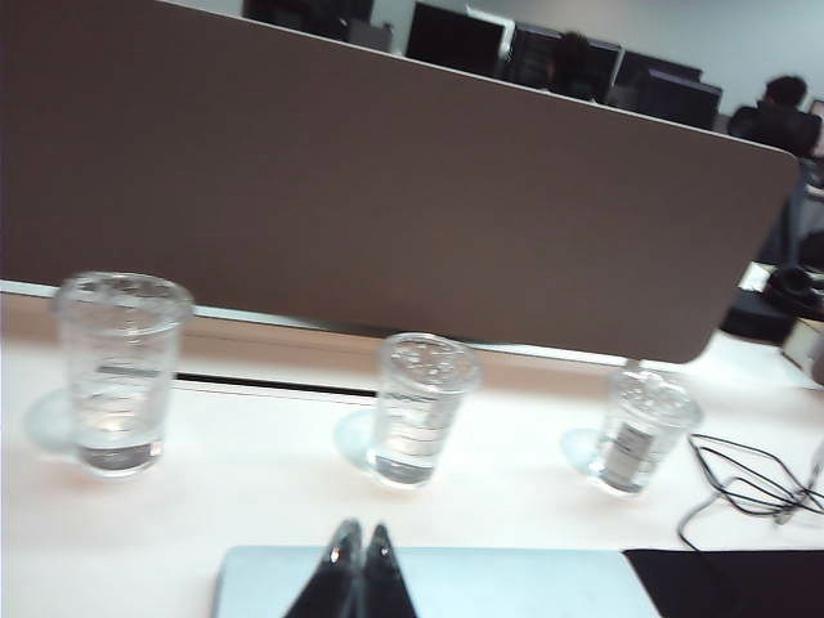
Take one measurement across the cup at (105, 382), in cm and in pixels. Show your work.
Physical size ~ 16.1 cm
Edges: (88, 469), (129, 273)
Size in the image = sqrt((129 - 88)**2 + (469 - 273)**2) = 200 px
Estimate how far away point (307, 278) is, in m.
0.717
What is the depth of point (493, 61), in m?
4.117
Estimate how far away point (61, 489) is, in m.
0.453
